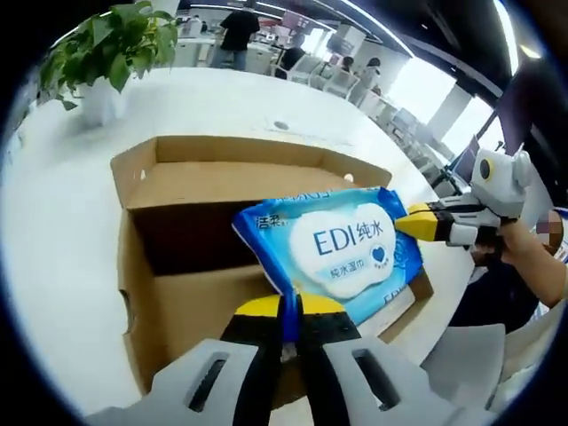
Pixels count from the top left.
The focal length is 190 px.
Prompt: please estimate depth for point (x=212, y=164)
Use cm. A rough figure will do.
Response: 24 cm.

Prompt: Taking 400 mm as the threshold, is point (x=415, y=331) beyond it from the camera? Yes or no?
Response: No

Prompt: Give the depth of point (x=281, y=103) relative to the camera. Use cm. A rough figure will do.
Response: The depth is 56 cm.

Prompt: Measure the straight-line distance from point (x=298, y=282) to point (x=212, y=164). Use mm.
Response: Straight line: 204 mm.

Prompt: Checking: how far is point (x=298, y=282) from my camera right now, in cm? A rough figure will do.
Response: Its depth is about 12 cm.

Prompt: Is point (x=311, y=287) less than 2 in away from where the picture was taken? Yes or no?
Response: No

